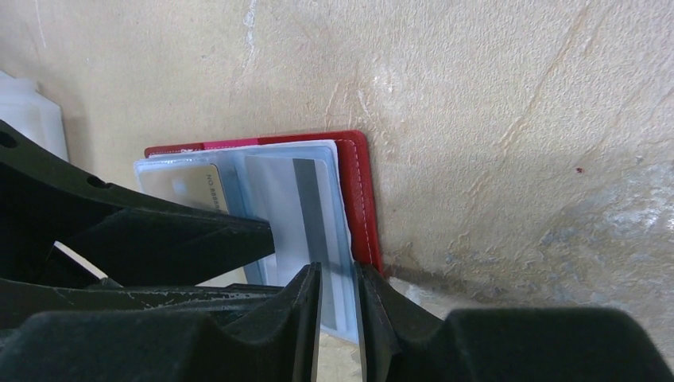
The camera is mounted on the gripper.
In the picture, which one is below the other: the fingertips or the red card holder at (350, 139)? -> The fingertips.
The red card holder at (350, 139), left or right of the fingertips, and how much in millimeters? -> 6 right
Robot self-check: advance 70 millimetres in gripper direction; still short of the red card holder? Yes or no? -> No.
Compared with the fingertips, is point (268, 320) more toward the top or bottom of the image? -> Bottom.
